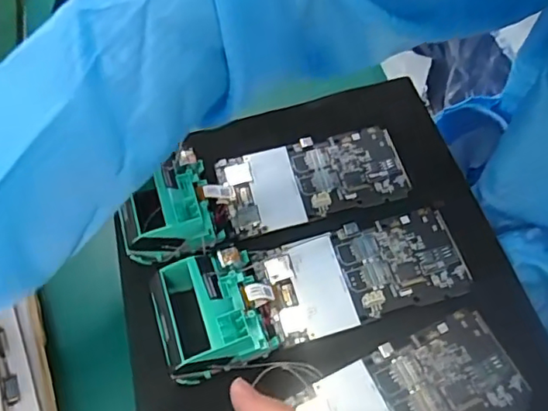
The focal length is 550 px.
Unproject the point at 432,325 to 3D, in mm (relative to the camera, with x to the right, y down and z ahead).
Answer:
(98, 74, 334)

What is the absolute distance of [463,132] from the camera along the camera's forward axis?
46.0cm

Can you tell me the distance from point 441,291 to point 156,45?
0.735ft

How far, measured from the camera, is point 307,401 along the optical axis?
316 mm

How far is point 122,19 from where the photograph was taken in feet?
0.79

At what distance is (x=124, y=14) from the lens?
0.24 m

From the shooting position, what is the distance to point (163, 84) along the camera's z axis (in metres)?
0.26

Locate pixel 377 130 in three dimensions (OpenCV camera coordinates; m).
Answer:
(0.078, -0.056, 0.412)

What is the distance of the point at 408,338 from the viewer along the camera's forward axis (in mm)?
332

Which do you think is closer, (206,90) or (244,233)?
(206,90)

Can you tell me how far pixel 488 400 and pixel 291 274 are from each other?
13.9cm

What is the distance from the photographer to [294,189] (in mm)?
395

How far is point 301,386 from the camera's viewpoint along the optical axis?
0.32 m

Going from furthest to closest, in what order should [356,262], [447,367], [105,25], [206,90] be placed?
1. [356,262]
2. [447,367]
3. [206,90]
4. [105,25]

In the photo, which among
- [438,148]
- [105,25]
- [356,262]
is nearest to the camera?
[105,25]

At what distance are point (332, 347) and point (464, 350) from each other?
3.10 inches

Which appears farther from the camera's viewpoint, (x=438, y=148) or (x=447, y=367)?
(x=438, y=148)

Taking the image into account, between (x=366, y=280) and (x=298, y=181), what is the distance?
0.293 ft

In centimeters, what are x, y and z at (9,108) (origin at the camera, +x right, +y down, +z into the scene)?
(-11.2, -4.1, 24.1)

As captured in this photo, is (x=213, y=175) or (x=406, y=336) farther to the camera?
(x=213, y=175)

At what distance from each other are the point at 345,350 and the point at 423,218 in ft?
0.35

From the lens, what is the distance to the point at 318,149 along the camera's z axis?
16.19 inches

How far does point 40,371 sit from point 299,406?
0.15m
